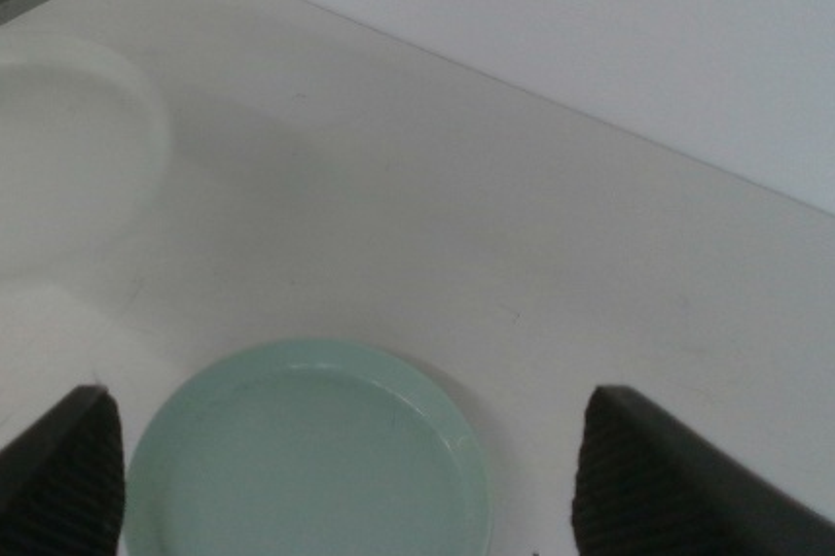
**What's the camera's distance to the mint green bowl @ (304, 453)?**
I'd estimate 48.4 centimetres.

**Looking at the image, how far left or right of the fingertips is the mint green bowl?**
1.0 centimetres left to line up with the mint green bowl.

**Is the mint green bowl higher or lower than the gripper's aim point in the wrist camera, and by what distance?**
It's 22.2 centimetres down.

